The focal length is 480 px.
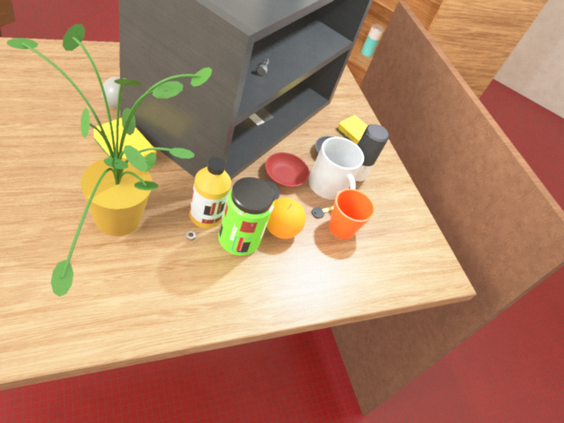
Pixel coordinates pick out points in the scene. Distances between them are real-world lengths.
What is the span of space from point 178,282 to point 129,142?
1.025ft

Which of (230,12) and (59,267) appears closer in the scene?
(59,267)

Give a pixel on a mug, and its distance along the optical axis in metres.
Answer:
[333, 175], 0.988 metres

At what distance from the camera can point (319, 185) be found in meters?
1.025

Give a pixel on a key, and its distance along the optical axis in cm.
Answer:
(320, 211), 101.1 cm

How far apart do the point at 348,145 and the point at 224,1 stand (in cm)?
41.2

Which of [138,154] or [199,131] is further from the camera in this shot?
[199,131]

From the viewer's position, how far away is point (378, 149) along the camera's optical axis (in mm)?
1016

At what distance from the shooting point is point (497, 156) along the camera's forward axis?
1073mm

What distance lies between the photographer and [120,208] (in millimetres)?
777

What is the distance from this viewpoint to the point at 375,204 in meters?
1.070

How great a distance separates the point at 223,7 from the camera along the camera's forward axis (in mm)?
734

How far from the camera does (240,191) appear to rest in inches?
31.88

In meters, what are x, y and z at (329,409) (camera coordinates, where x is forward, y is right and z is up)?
(1.724, 0.169, -0.707)

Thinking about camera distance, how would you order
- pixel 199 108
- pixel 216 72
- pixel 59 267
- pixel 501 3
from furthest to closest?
1. pixel 501 3
2. pixel 199 108
3. pixel 216 72
4. pixel 59 267

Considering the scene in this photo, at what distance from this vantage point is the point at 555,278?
7.892 feet

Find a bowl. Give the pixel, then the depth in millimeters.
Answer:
[287, 169], 1063 millimeters

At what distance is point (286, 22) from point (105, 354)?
58.8 centimetres

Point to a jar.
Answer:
(246, 216)

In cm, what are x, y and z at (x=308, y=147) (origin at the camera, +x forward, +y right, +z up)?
(112.9, 6.2, 14.9)

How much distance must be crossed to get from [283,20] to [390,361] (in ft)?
3.793
